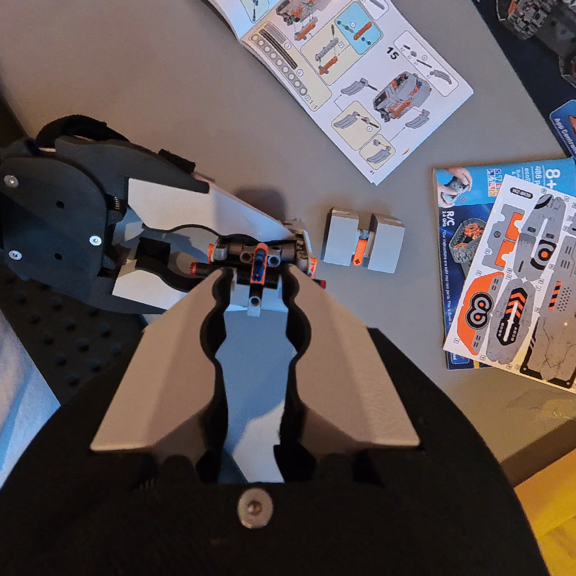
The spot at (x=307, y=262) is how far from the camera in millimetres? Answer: 178 millimetres
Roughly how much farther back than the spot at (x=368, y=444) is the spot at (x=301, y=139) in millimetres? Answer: 226 millimetres
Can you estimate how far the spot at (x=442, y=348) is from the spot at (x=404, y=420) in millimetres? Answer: 255 millimetres
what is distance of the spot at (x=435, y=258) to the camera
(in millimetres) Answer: 298 millimetres
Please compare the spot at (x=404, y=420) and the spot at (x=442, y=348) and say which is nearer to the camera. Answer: the spot at (x=404, y=420)
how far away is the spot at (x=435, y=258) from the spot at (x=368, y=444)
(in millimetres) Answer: 268 millimetres
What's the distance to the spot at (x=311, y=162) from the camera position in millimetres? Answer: 291 millimetres
